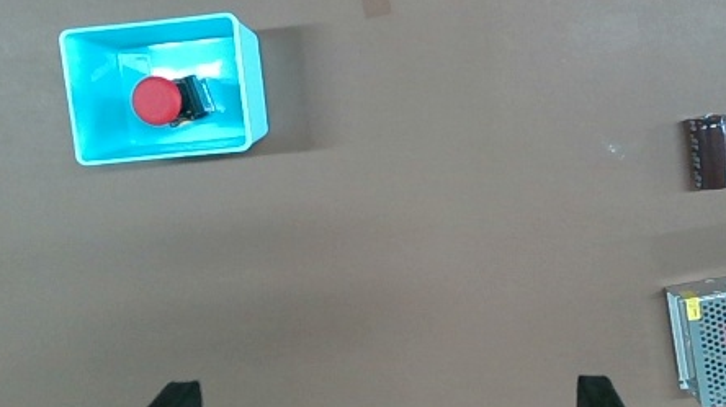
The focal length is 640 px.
Operator: In the real world, how wide is the red button (centimeters)?
Robot: 3.8 centimetres
